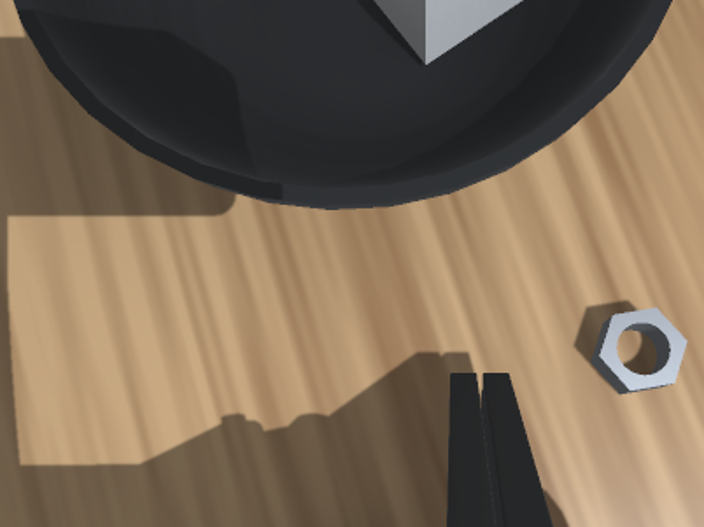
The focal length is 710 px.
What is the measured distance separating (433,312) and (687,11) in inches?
3.78

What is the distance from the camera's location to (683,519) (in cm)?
13.7

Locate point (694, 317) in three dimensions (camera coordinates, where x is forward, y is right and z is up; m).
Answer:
(0.149, 0.075, -0.012)

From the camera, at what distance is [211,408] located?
0.506 feet

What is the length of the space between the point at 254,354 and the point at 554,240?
0.07 meters

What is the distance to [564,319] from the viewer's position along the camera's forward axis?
151 mm

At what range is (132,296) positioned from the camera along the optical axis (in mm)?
163

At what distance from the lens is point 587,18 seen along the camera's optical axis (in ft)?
0.50

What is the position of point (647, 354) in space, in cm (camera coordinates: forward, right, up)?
(14.7, 6.4, -2.0)

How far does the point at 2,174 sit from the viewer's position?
0.17 meters

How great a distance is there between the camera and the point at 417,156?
15.3 centimetres

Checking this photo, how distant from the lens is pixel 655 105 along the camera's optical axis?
16.3cm

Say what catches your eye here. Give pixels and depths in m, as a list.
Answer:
- bowl (312,48): 0.171 m
- nut (655,333): 0.144 m
